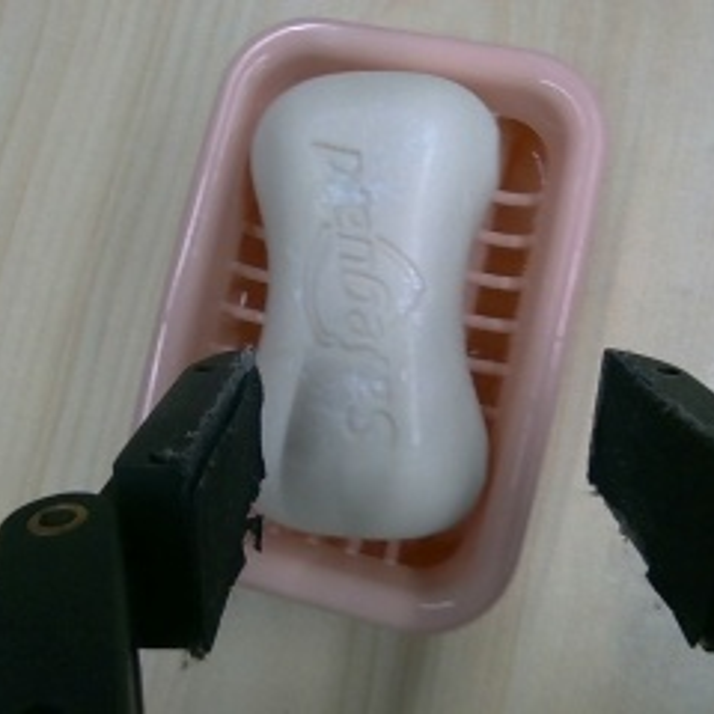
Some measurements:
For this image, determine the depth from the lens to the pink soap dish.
130 mm
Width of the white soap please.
37 mm
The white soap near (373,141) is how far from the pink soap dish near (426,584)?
88 mm
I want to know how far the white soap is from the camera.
122 mm
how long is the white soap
90 mm
